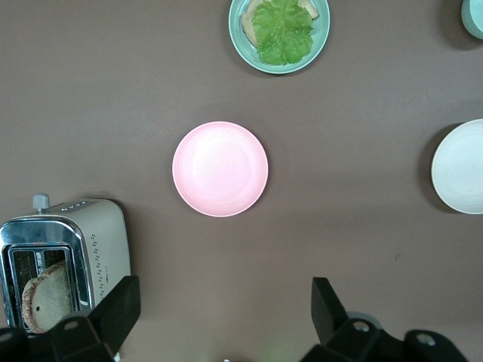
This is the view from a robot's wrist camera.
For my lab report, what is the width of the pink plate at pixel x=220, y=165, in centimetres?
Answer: Best guess: 19.7 centimetres.
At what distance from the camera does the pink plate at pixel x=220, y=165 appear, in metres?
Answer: I'd say 0.624 metres.
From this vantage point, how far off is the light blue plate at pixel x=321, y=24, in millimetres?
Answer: 570 millimetres or so.
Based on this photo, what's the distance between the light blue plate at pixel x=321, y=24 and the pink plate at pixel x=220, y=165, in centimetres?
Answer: 34.4 centimetres
